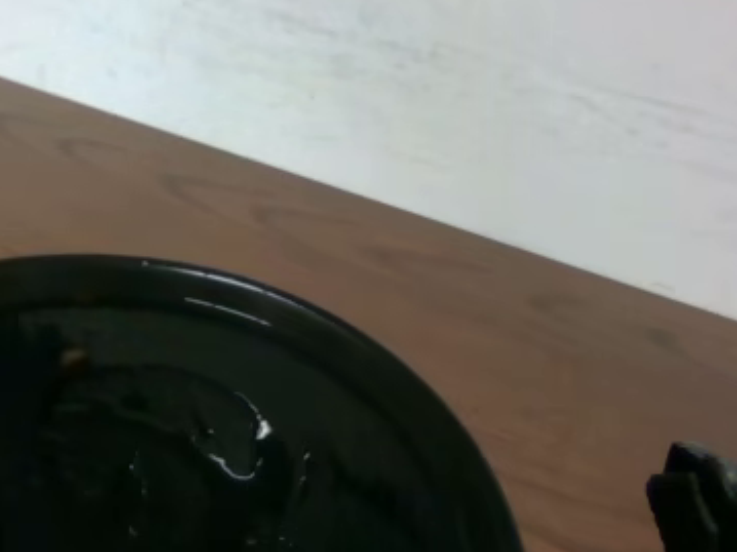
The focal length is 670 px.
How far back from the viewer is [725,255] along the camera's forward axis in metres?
0.578

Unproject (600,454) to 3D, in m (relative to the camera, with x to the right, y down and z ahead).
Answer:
(0.131, 0.102, 0.395)

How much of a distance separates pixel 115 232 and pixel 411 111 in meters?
0.279

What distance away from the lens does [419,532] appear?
0.306 m

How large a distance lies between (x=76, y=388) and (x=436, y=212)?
38.5cm

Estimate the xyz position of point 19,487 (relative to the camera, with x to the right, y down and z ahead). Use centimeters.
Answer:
(-15.0, 9.1, 27.3)

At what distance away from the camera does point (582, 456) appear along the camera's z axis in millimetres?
389

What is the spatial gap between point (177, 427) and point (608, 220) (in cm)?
41.9

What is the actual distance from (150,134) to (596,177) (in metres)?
0.422

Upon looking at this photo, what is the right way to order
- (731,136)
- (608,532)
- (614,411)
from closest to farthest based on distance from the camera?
(608,532)
(614,411)
(731,136)

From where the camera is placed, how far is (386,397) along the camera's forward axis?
0.372 meters

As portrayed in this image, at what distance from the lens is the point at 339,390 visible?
376 mm

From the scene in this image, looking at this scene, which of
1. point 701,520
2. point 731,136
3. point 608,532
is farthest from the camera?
point 731,136

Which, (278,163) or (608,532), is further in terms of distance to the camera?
(278,163)

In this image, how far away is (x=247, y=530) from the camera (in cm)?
28.5

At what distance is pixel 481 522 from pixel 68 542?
0.179 metres

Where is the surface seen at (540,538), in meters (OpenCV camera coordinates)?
(0.081, 0.126, 0.328)

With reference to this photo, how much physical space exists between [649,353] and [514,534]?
25.9cm

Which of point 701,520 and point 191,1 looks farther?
point 191,1

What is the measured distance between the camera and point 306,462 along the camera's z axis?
1.072 ft

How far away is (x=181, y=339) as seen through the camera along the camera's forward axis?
1.252ft

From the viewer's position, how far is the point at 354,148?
0.624 metres

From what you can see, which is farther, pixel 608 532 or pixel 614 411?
pixel 614 411
